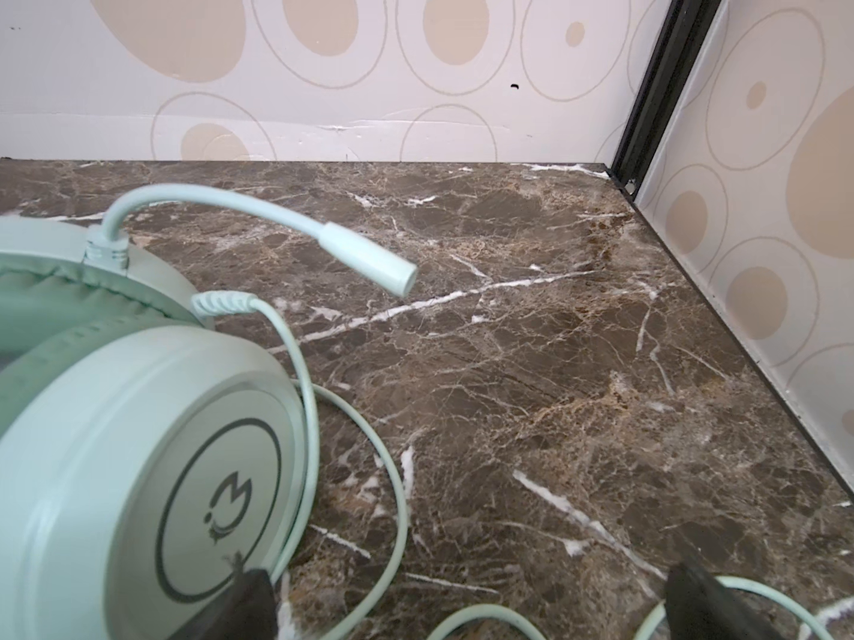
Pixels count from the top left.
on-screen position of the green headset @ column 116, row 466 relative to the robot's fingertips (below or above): above
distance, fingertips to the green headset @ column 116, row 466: 3.3 inches
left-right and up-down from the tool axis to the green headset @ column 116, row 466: 3.1 inches left, then 1.0 inches up
